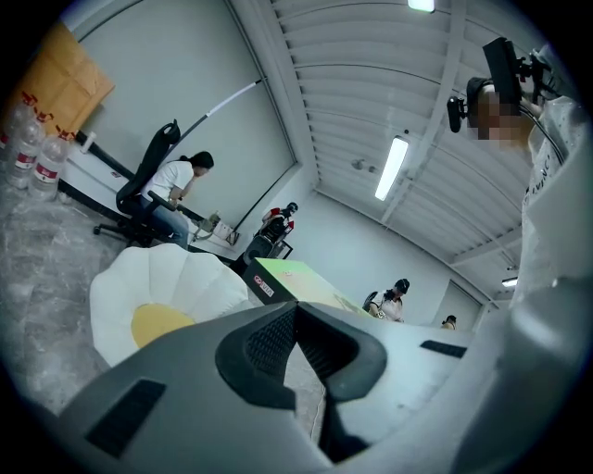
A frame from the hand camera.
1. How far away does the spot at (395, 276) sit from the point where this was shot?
2.297 m
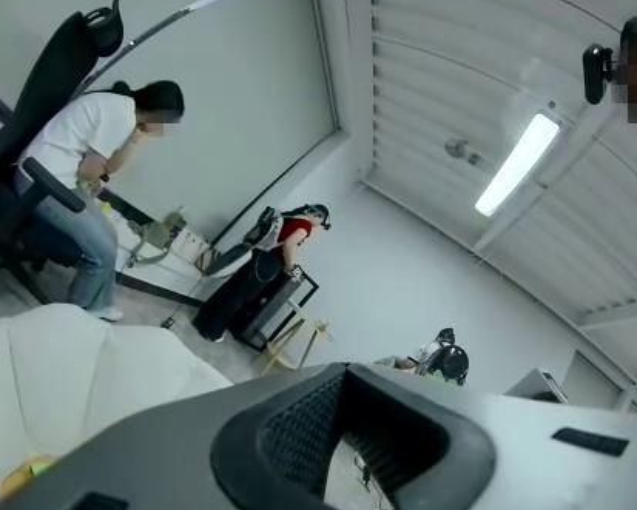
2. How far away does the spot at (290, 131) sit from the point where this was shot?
1.993 m
